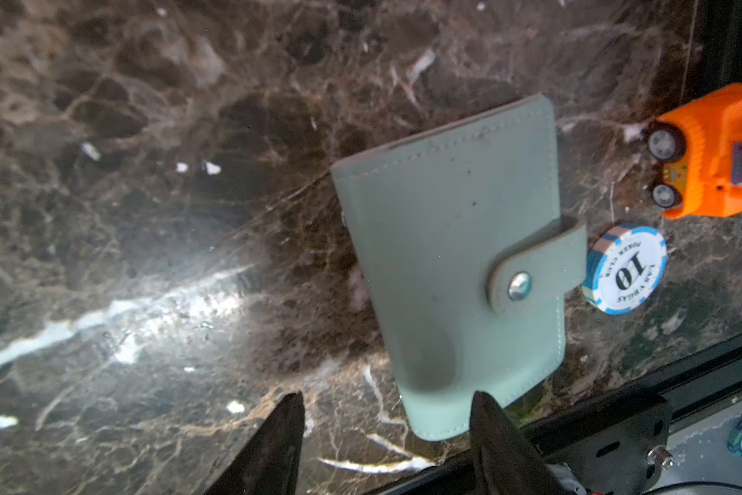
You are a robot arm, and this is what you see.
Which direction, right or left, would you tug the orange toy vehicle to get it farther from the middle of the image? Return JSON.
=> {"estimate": "right"}
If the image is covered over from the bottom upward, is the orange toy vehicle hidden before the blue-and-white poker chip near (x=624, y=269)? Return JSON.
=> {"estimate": "no"}
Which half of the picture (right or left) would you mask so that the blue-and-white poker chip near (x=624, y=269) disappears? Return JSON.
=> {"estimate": "right"}
